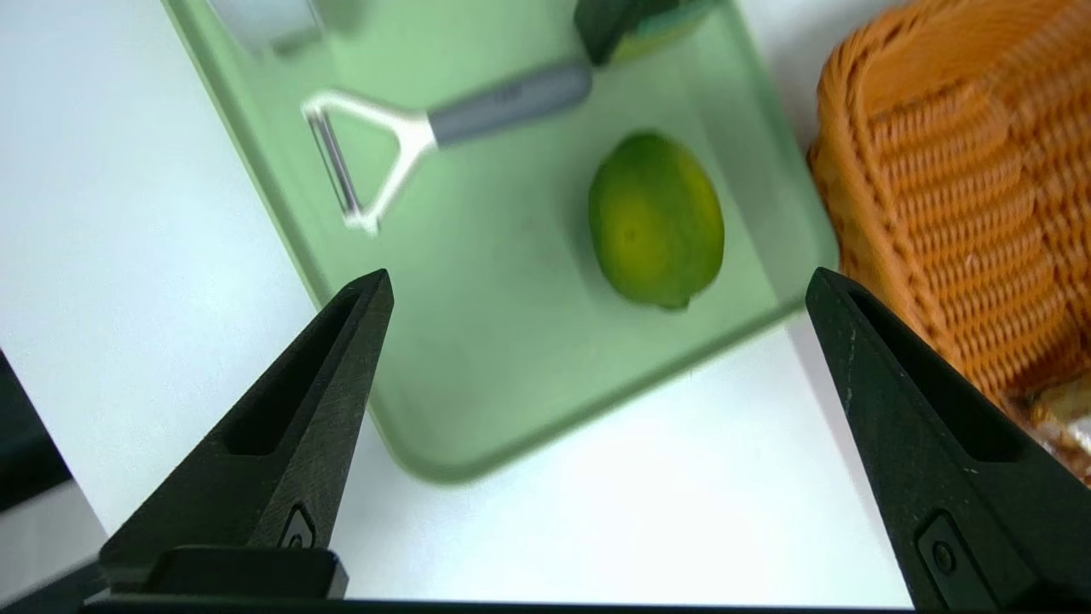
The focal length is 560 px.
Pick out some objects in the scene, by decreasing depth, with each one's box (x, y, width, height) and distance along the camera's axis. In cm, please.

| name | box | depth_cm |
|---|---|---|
| orange wicker basket | [810, 0, 281, 406] | 32.7 |
| green tray | [166, 0, 671, 481] | 29.6 |
| gray vegetable peeler | [302, 61, 290, 174] | 27.9 |
| green lime | [589, 133, 135, 177] | 24.4 |

